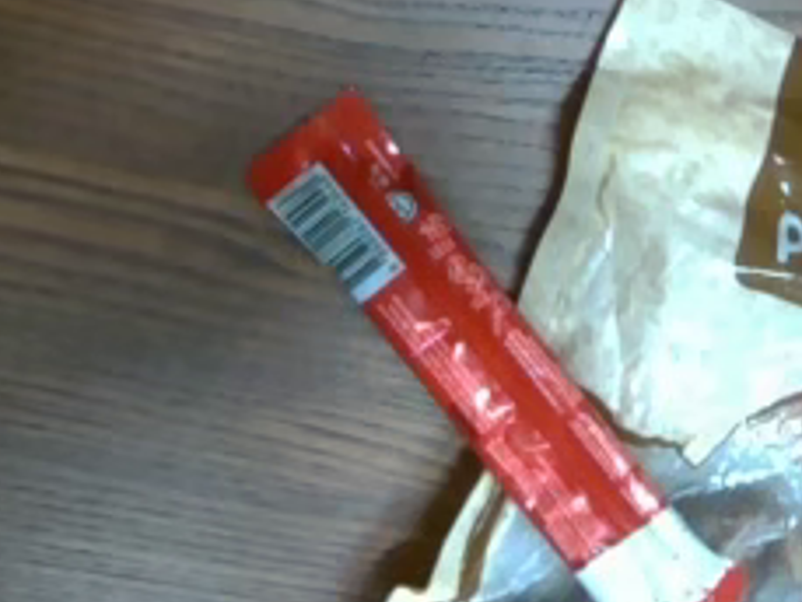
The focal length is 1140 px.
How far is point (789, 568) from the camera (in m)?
0.29
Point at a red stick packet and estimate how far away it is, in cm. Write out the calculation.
Pixel: (334, 183)
Edges: (457, 418), (543, 347)
Size in pixels = sqrt((543 - 457)**2 + (418 - 347)**2) = 112 px
True size ~ 2.7 cm
Depth = focal length * true size / size in pixels = 1140 * 2.7 / 112 = 27.5 cm
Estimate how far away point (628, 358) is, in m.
0.27
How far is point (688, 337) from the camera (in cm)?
26.9
